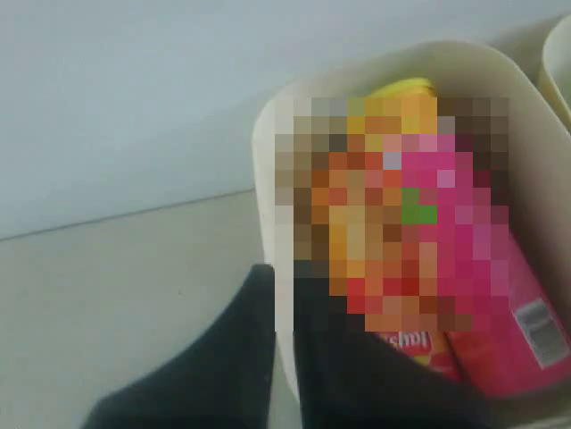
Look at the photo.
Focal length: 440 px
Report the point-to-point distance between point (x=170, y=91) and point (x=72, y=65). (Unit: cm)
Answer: ~7.0 centimetres
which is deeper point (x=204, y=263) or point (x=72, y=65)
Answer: Point (x=204, y=263)
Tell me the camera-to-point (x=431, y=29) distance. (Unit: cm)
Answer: ~32.6 centimetres
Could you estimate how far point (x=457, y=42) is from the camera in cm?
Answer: ~31.7 centimetres
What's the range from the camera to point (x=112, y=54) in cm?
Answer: ~31.3 centimetres
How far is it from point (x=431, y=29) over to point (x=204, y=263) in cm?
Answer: ~29.8 centimetres
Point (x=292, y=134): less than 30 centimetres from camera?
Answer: No
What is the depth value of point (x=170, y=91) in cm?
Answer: ~35.1 centimetres
